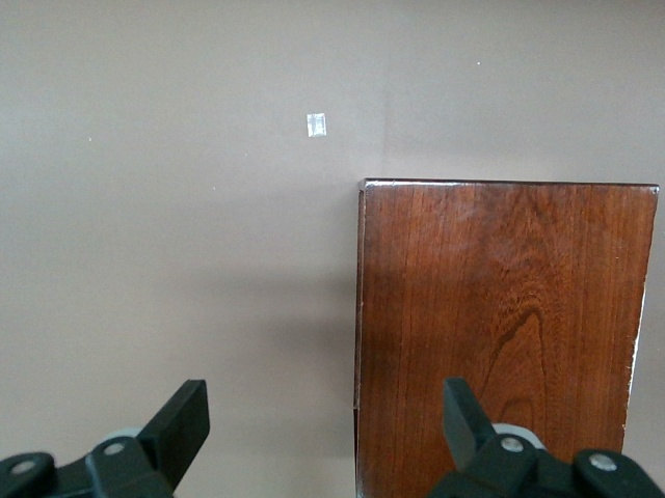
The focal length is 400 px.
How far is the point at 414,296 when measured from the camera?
36.7 cm

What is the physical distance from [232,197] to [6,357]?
0.433 m

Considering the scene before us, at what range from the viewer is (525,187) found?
0.350 m

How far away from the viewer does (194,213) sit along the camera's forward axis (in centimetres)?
57.0

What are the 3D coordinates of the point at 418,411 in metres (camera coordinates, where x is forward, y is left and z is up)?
(0.385, -0.079, -0.152)

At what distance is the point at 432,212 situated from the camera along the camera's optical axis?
35.4 centimetres

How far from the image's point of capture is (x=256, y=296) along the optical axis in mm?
587

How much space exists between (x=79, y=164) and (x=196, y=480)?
514 mm

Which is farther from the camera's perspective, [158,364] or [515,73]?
[158,364]

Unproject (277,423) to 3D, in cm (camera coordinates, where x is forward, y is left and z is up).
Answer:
(61.7, 8.9, -26.2)

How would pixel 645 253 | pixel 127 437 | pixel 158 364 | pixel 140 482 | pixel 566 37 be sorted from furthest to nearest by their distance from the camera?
pixel 158 364, pixel 566 37, pixel 645 253, pixel 127 437, pixel 140 482

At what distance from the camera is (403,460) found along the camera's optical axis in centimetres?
39.4

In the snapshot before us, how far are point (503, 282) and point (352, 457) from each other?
41.0 cm

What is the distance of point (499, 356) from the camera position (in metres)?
0.375

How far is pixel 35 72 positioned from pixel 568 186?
0.670 m

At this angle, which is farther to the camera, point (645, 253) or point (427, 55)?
point (427, 55)

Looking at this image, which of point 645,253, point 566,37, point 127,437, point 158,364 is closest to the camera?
point 127,437

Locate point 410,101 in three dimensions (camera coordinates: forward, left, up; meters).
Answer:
(0.541, -0.101, 0.206)

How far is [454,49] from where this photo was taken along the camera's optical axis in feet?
1.737

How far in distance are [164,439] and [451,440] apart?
0.308 ft

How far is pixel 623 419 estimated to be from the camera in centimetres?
38.4

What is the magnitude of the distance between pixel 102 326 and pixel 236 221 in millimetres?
263

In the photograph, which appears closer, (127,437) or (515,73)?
(127,437)
